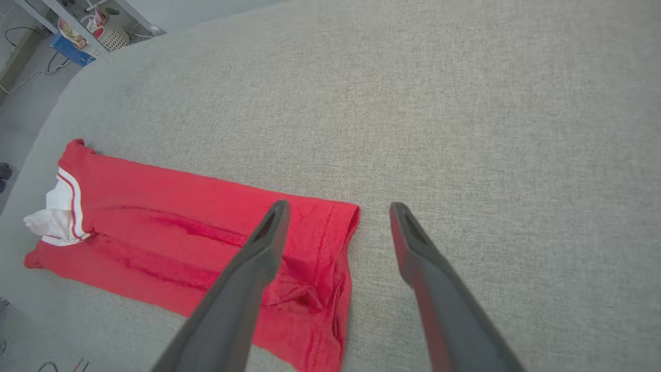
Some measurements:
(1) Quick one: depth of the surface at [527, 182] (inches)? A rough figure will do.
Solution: 6in
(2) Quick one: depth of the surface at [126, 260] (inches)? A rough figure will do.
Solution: 10in
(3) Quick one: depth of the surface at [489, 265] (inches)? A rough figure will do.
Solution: 6in
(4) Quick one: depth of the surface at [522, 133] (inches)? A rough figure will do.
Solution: 7in
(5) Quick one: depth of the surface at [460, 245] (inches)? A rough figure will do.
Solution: 7in
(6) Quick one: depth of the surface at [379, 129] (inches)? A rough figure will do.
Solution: 8in
